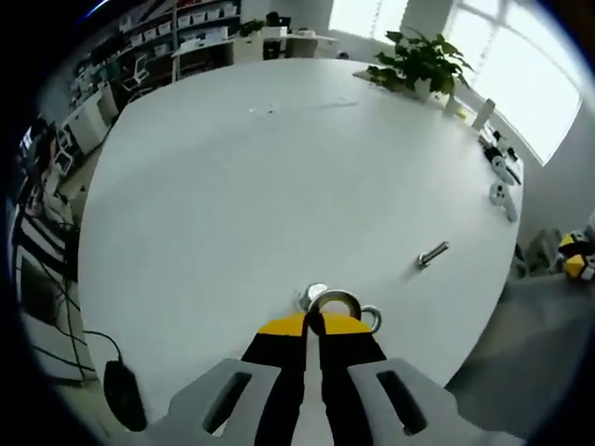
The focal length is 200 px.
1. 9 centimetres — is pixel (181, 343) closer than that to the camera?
no
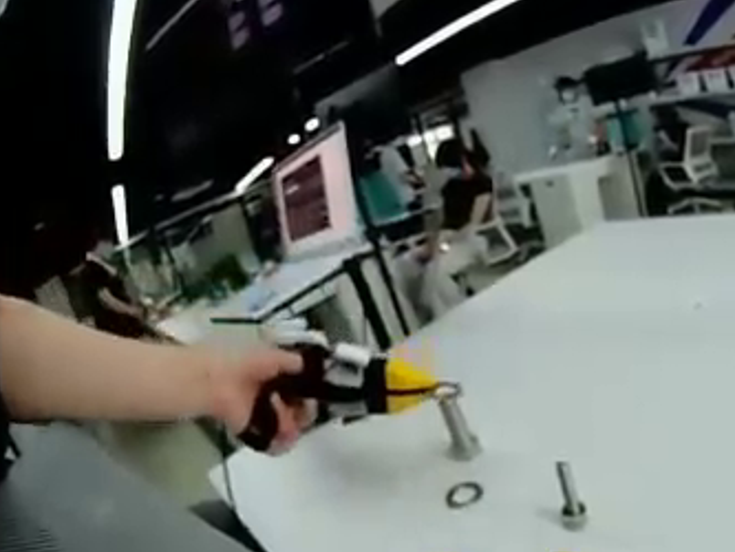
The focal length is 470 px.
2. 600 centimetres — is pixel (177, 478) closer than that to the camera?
yes
